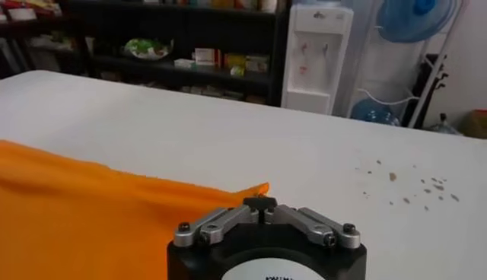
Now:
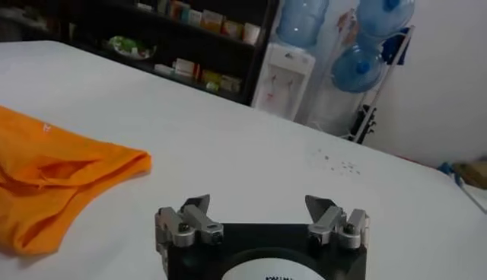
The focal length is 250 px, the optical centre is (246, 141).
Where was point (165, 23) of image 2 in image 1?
[176, 13]
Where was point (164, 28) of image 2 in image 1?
[176, 18]
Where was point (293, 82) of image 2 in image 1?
[328, 47]
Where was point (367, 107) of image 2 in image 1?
[434, 57]
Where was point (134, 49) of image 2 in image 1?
[149, 49]
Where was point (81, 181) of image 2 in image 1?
out of view
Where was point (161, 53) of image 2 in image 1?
[179, 46]
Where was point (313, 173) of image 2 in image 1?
[373, 222]
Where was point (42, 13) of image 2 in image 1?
[66, 34]
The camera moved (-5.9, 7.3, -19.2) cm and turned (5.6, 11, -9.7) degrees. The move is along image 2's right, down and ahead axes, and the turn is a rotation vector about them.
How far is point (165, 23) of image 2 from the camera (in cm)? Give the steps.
In image 1: (176, 13)
Lens distortion: small
Corrected for the turn = (176, 13) rotated by (-5.6, -11, 9.7) degrees = (147, 21)
Shift in x = 147 - 165 = -18 px
Pixels from centre = 147 - 246 = -99 px
Depth = (focal length * move right - pixels from centre * move ahead) / shift = (250 * (-5.9) - (-99) * (-19.2)) / (-18) = (-1475 - 1900.8) / (-18) = -3375.8 / (-18) = 187.5 cm
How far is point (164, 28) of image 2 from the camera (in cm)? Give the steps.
In image 1: (176, 18)
Lens distortion: small
Corrected for the turn = (176, 18) rotated by (-5.6, -11, 9.7) degrees = (146, 26)
Shift in x = 146 - 164 = -18 px
Pixels from centre = 146 - 246 = -100 px
Depth = (focal length * move right - pixels from centre * move ahead) / shift = (250 * (-5.9) - (-100) * (-19.2)) / (-18) = (-1475 - 1920) / (-18) = -3395 / (-18) = 188.6 cm
